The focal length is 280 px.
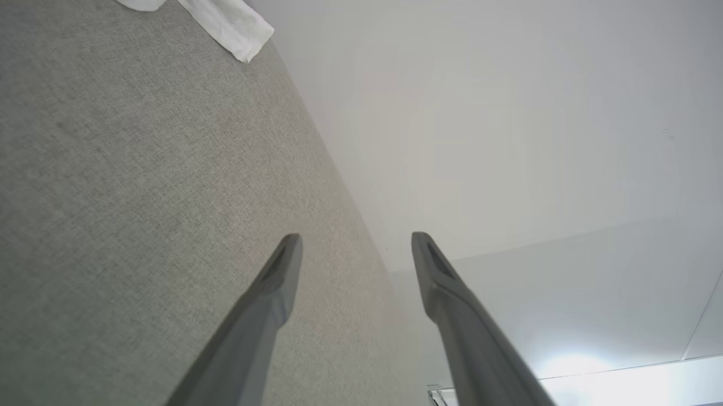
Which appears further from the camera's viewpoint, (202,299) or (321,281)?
(321,281)

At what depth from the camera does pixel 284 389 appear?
0.659ft

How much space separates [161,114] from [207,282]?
0.104 m

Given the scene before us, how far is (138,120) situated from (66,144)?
0.037m

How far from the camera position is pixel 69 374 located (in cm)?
10.4

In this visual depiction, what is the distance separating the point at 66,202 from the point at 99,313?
0.051 meters

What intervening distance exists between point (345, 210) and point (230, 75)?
219mm

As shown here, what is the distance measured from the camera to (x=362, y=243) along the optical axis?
16.57 inches

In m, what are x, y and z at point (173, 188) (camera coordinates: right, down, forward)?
(-0.109, -0.004, 0.158)

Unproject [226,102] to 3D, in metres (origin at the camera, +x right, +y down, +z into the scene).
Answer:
(-0.104, -0.072, 0.214)

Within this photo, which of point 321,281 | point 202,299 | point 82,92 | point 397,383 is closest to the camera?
point 82,92

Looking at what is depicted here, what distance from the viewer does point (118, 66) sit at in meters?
0.145

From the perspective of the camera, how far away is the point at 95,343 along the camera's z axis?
0.114 meters

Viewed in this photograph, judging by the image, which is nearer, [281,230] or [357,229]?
[281,230]

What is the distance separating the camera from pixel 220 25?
0.217 meters

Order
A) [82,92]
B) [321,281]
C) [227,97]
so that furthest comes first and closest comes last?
[321,281] → [227,97] → [82,92]

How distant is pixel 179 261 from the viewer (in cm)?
15.3

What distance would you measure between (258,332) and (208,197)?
13.4 cm

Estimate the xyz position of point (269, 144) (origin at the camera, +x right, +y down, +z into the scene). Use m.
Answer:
(-0.082, -0.045, 0.250)

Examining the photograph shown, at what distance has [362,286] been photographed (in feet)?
1.204

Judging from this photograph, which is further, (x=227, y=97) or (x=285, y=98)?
(x=285, y=98)

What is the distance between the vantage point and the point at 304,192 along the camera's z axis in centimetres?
28.6

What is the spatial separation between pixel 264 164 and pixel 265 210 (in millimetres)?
41
